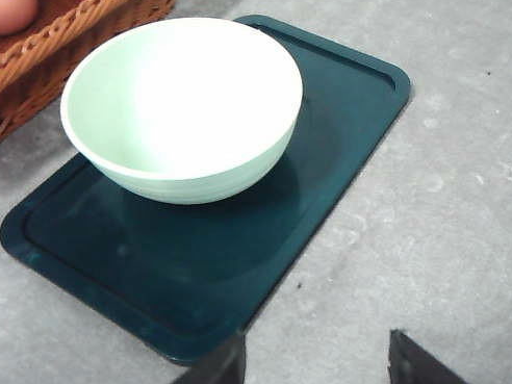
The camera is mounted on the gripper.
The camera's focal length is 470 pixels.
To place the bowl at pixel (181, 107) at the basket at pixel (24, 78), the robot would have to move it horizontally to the left in the image.
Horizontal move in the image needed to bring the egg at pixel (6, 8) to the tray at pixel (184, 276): right.
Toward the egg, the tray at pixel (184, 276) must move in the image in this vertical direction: up.
